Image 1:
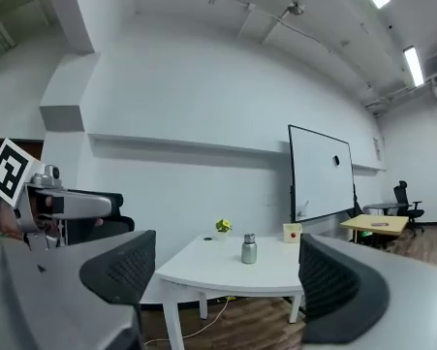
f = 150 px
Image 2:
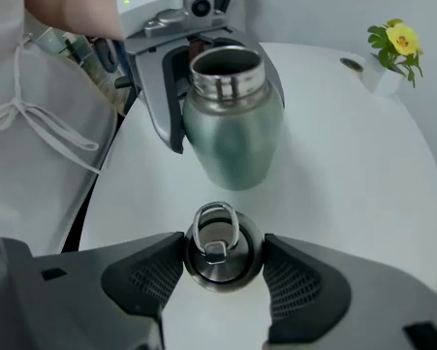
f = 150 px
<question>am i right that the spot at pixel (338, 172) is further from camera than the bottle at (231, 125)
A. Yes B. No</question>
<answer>A</answer>
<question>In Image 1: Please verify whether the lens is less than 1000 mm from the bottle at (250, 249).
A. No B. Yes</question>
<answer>B</answer>
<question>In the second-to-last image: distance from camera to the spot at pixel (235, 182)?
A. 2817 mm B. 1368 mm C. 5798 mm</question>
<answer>B</answer>
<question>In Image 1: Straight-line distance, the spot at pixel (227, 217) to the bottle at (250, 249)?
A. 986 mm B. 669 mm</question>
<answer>B</answer>
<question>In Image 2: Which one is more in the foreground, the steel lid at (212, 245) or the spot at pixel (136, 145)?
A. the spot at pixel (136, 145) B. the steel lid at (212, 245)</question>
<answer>B</answer>
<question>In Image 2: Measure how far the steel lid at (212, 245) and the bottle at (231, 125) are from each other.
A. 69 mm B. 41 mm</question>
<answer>A</answer>
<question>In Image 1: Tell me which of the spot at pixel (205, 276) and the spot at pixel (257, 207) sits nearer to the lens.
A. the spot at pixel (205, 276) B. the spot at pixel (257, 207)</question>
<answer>A</answer>
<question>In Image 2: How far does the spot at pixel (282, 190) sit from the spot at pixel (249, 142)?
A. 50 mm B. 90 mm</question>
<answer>B</answer>
